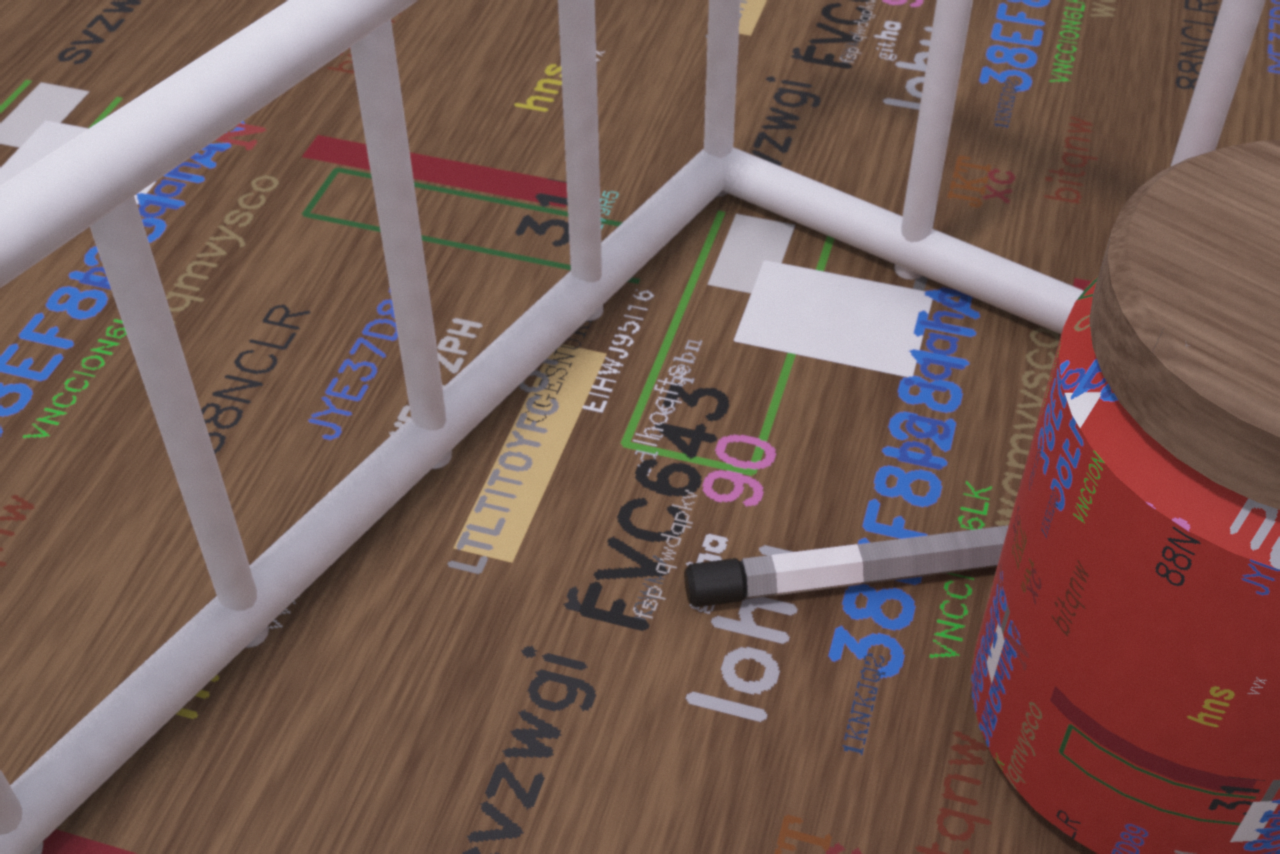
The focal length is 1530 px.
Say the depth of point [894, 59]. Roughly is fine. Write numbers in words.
forty centimetres
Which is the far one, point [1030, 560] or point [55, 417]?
point [55, 417]
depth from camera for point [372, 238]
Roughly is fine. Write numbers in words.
thirty-five centimetres
